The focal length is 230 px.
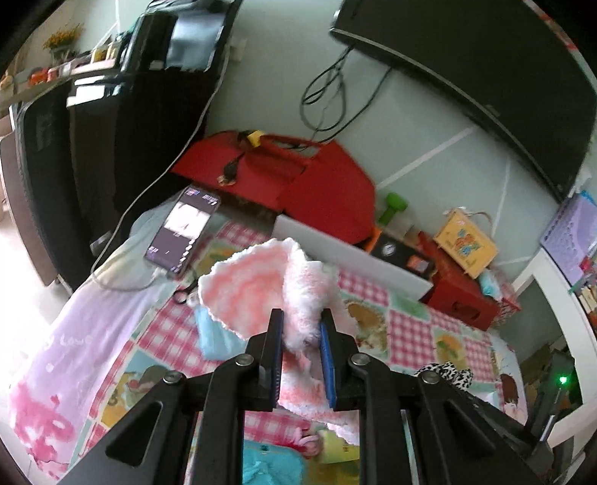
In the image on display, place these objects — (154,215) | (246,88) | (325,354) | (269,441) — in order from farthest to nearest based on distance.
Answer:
(246,88) > (154,215) > (269,441) > (325,354)

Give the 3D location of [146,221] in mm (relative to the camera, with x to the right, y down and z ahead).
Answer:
(-310, -47, 405)

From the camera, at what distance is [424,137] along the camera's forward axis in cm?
59.2

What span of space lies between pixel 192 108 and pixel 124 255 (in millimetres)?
433

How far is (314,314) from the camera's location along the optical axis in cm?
10.1

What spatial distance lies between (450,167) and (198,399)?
2.699ft

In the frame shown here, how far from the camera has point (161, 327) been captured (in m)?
0.257

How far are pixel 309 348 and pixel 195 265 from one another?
318 mm

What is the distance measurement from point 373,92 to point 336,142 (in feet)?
0.663

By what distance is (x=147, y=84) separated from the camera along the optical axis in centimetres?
35.9

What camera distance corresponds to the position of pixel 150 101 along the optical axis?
1.286ft

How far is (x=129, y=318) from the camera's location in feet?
0.803

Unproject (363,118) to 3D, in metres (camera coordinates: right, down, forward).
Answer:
(0.193, -0.377, 0.614)

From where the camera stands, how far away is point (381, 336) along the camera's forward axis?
377 millimetres

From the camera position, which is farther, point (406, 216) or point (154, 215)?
point (406, 216)

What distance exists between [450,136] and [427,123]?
0.087 metres

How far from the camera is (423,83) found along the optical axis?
49.7 cm

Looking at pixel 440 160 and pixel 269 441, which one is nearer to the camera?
pixel 269 441

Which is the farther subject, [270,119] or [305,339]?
[270,119]

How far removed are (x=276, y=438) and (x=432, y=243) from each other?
0.707m

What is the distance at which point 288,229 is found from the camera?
50.8 centimetres

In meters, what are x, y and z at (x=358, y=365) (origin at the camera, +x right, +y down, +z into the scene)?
(0.020, 0.041, 0.069)

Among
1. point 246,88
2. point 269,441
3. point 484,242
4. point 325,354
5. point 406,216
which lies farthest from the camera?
point 406,216
